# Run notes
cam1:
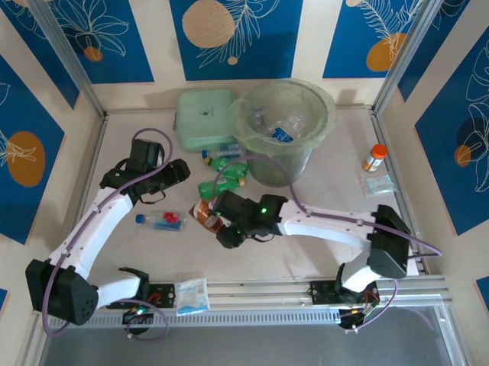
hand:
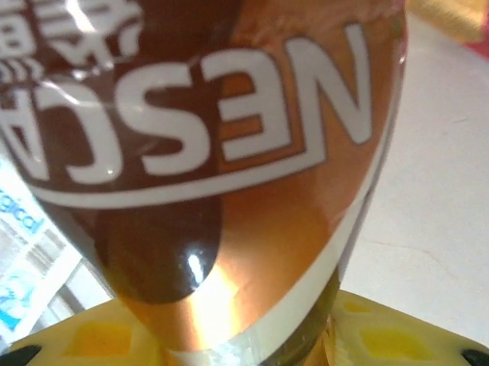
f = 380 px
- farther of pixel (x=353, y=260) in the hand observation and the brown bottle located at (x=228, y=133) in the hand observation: pixel (x=353, y=260) in the hand observation
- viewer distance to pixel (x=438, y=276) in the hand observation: 201 mm
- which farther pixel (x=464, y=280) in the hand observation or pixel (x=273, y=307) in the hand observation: pixel (x=464, y=280) in the hand observation
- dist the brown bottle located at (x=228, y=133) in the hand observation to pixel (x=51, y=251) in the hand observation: 229 mm
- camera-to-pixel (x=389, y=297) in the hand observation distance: 207 mm
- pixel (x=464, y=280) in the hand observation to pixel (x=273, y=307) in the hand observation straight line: 184 mm
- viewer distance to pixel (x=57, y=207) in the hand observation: 52 mm
